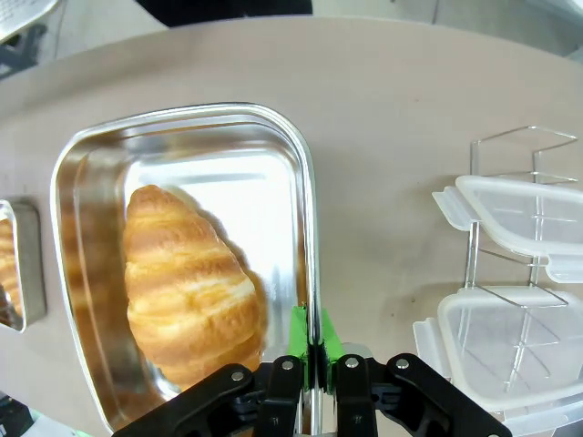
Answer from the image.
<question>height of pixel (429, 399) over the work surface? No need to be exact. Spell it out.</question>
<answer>twenty-four centimetres</answer>
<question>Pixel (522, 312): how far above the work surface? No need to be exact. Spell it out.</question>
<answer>zero centimetres</answer>
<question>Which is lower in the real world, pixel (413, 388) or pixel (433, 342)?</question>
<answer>pixel (433, 342)</answer>
